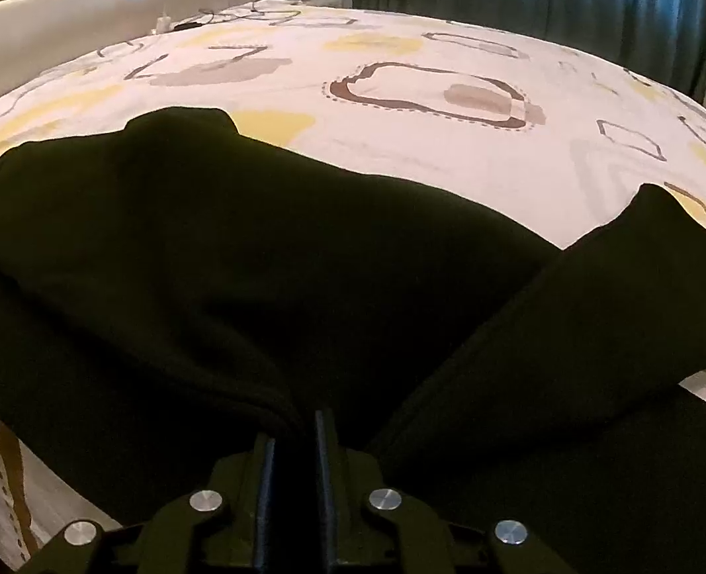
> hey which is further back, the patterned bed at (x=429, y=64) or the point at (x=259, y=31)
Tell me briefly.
The point at (x=259, y=31), by depth.
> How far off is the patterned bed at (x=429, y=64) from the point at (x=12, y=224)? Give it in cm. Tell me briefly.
Close to 62.1 cm.
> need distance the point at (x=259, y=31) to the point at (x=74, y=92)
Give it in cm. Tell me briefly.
My estimate is 49.8 cm.
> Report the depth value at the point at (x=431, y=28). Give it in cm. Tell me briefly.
101.4 cm.
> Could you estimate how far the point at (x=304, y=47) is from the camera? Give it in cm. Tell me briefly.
Looks like 67.5 cm.
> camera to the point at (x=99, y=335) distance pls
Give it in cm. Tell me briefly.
Close to 14.8 cm.
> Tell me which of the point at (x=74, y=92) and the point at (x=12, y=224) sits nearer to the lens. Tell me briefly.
Going with the point at (x=12, y=224).
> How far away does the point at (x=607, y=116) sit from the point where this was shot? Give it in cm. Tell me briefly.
It's roughly 52.2 cm from the lens.
